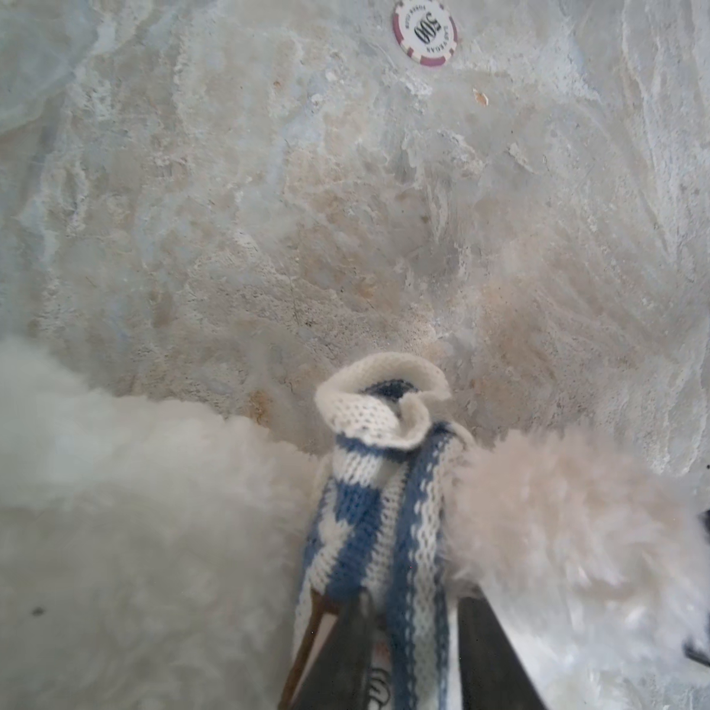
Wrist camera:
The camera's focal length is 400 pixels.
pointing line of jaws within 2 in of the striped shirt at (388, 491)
yes
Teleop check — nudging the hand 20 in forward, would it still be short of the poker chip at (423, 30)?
no
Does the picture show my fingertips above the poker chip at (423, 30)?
no
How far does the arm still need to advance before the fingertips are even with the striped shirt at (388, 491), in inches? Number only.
0.5
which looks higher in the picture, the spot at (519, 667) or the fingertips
the fingertips
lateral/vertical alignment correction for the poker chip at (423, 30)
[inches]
right: 0.4, up: 6.1
